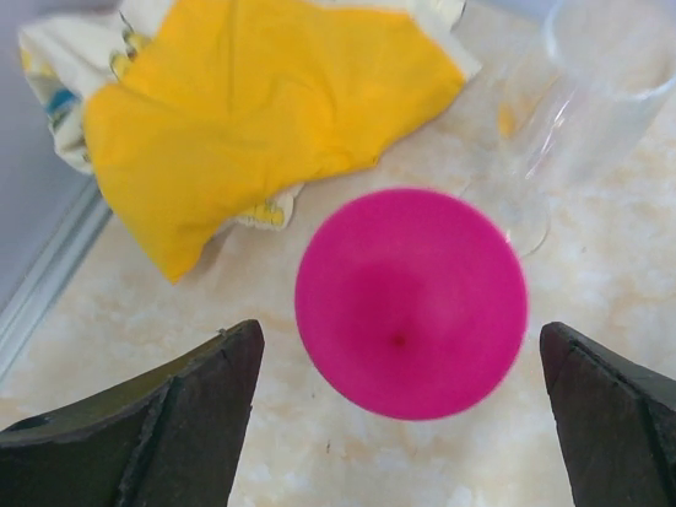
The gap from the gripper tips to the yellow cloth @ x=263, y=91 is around 0.249 meters.
